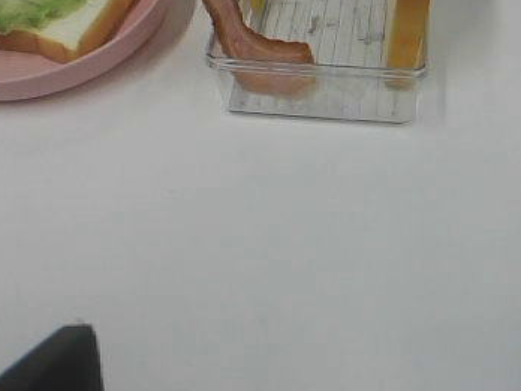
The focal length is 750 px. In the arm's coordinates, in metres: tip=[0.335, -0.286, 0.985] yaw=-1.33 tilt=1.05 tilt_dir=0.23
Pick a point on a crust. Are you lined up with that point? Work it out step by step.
Crust: at (21, 41)
Spot straight below the gripper: below the image
Error right in the image ≈ -0.185 m
Error up in the image ≈ 0.335 m
Image right, in the arm's axes = (cos(yaw), sin(yaw)) = (cos(-1.33), sin(-1.33)) = (0.238, -0.971)
Image up, in the arm's axes = (-sin(yaw), cos(yaw)) = (0.971, 0.238)
Move = error right * image right + error up * image up = -0.185 * (0.238, -0.971) + 0.335 * (0.971, 0.238) = (0.281, 0.259) m
New position = tip + move = (0.335, -0.286) + (0.281, 0.259) = (0.616, -0.027) m
Length of the move = sqrt(0.281^2 + 0.259^2) = 0.382 m
Lined up (within 0.02 m)? 0.382 >= 0.02, so no
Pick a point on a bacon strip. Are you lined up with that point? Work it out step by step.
Bacon strip: at (241, 41)
Spot straight below the gripper: below the image
Error right in the image ≈ -0.036 m
Error up in the image ≈ 0.303 m
Image right, in the arm's axes = (cos(yaw), sin(yaw)) = (cos(-1.33), sin(-1.33)) = (0.238, -0.971)
Image up, in the arm's axes = (-sin(yaw), cos(yaw)) = (0.971, 0.238)
Move = error right * image right + error up * image up = -0.036 * (0.238, -0.971) + 0.303 * (0.971, 0.238) = (0.286, 0.107) m
New position = tip + move = (0.335, -0.286) + (0.286, 0.107) = (0.621, -0.179) m
Length of the move = sqrt(0.286^2 + 0.107^2) = 0.305 m
Lined up (within 0.02 m)? 0.305 >= 0.02, so no
